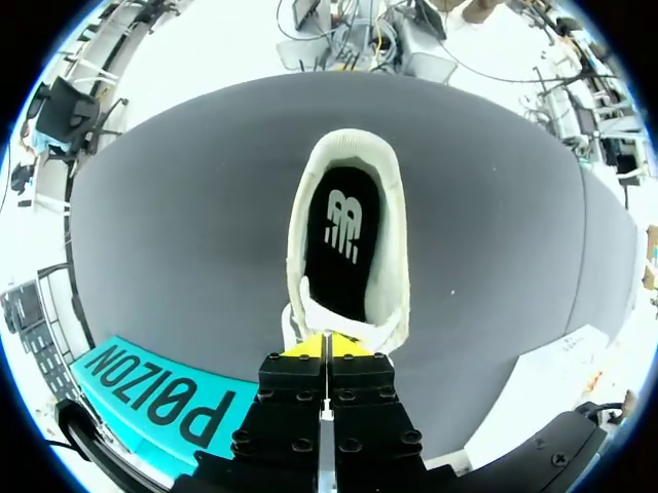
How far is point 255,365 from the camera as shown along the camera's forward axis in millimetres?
249

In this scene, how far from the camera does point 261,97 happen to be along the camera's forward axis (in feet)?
0.655

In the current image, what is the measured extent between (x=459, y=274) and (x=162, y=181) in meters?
0.396

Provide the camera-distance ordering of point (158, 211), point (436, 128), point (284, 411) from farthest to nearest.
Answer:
point (158, 211)
point (436, 128)
point (284, 411)

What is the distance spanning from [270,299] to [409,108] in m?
0.270

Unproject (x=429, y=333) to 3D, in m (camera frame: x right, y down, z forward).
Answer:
(0.121, 0.099, 0.232)

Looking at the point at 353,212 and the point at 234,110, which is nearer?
the point at 353,212

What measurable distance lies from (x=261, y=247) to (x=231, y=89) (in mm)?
210

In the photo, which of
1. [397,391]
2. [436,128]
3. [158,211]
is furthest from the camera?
[397,391]

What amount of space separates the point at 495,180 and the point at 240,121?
0.316 meters

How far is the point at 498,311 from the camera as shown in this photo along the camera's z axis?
0.737ft

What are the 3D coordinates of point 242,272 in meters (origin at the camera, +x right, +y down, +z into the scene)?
(-0.098, 0.023, 0.230)

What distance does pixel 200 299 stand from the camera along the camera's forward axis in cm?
23.9

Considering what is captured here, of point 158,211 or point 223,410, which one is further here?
point 158,211

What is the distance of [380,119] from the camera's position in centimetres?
19.9

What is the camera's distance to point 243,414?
0.193 meters

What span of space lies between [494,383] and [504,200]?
306 mm

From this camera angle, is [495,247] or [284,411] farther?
[495,247]

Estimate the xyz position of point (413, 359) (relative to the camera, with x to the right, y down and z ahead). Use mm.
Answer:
(108, 138, 238)

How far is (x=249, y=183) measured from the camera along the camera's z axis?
21.6cm

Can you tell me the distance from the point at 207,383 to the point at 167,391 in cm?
6.7

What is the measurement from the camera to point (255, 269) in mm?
229

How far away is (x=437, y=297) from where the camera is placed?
22.5 cm
